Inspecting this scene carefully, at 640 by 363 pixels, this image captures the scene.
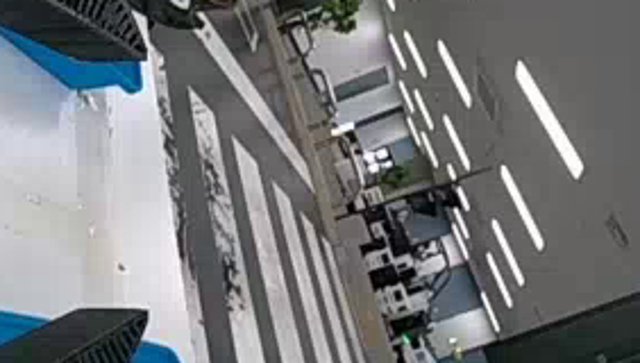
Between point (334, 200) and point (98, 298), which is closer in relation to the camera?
point (98, 298)

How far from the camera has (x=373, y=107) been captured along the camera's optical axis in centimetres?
830.2

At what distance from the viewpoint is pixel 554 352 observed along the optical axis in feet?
4.949

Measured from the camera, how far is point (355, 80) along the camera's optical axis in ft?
27.298

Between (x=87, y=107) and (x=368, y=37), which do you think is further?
(x=368, y=37)

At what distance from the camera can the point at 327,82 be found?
8.365 meters

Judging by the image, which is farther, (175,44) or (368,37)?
(368,37)

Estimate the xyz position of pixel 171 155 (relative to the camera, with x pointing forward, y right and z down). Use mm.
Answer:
(2746, -829, -146)

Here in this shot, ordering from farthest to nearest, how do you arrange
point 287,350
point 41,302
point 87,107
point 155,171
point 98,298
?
point 287,350 > point 155,171 > point 87,107 > point 98,298 > point 41,302

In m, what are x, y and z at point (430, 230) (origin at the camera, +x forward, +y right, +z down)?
(9.501, 2.116, 0.941)

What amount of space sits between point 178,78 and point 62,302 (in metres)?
3.097

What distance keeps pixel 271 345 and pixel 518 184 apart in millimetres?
4347

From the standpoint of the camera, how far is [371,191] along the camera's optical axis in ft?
27.316

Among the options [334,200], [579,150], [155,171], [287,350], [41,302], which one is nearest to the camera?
[41,302]

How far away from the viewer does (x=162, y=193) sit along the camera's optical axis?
717 mm

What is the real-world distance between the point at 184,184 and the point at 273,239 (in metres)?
1.468

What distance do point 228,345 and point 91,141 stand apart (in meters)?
2.181

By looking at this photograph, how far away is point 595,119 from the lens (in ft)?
12.333

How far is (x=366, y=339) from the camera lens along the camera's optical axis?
22.894ft

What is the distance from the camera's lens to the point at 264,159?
491.4cm

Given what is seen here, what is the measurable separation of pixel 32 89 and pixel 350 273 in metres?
6.973

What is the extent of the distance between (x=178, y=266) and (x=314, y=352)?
3.658m

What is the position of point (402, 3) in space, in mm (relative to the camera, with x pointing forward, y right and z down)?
(7466, 1254, -2708)
